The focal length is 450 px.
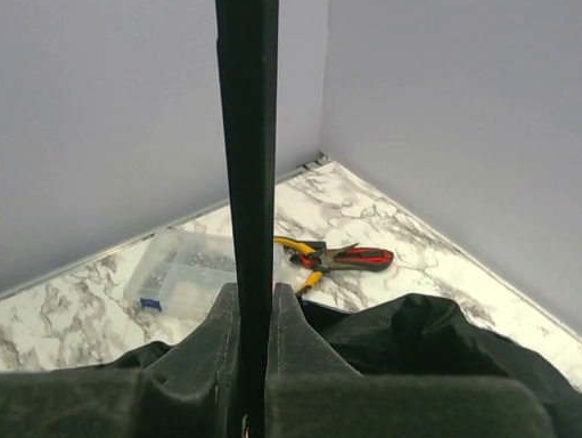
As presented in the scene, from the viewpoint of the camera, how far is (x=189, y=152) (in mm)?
763

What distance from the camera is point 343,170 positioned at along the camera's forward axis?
89.9 centimetres

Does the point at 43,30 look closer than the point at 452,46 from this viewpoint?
Yes

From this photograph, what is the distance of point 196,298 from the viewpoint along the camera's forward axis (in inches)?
25.26

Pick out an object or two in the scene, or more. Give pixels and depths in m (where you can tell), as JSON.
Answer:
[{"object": "shaft", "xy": [246, 131], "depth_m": 0.069}, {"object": "clear plastic parts box", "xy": [181, 266]}]

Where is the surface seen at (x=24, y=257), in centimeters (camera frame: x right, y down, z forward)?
(-41.4, 5.9, 67.8)

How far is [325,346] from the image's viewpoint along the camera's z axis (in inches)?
3.61

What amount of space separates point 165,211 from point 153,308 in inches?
9.62

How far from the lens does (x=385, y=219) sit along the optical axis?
2.593 feet

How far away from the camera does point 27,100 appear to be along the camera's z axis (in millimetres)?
566

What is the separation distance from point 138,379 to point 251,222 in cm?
4.9

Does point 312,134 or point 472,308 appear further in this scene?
point 312,134

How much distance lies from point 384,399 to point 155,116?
28.04 inches

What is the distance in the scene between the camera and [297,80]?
0.827 meters

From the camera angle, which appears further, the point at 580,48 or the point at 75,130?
the point at 75,130

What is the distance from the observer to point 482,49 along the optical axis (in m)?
0.592

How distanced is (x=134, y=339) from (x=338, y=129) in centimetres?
54.4

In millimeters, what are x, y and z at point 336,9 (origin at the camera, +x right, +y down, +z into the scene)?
(77, -354, 770)
